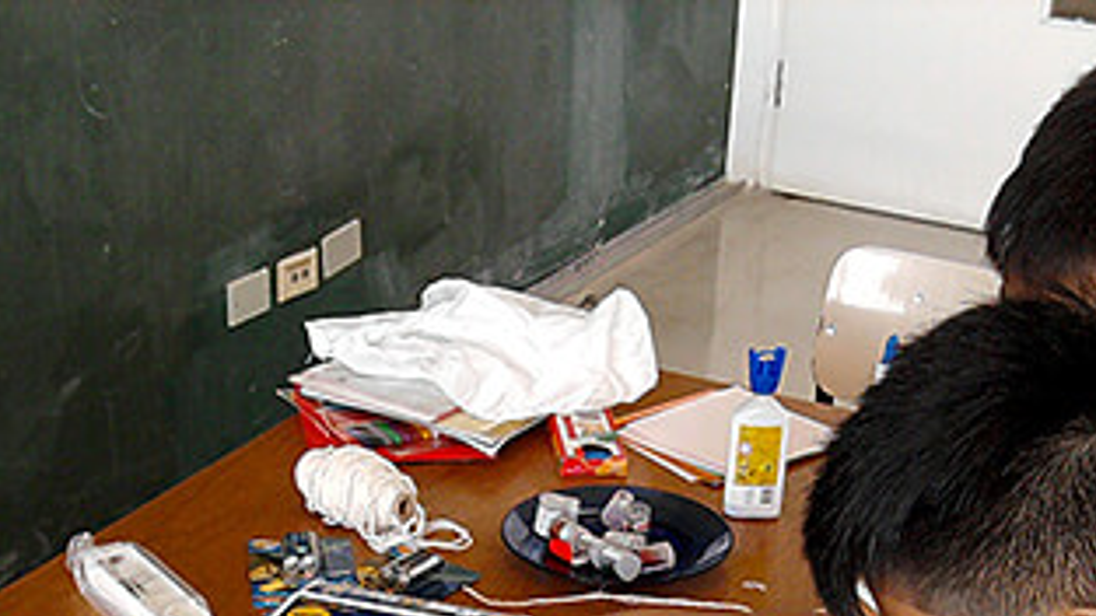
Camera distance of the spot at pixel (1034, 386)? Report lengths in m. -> 1.56 m
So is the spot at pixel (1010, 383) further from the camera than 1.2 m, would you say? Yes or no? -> Yes
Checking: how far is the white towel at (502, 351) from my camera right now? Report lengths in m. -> 2.41 m
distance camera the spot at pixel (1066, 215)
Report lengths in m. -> 2.00 m
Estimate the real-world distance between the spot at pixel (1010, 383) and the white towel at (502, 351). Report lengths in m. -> 0.90 m
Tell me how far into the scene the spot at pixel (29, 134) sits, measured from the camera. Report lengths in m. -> 2.99 m
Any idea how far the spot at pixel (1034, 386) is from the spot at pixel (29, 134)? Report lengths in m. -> 1.67 m
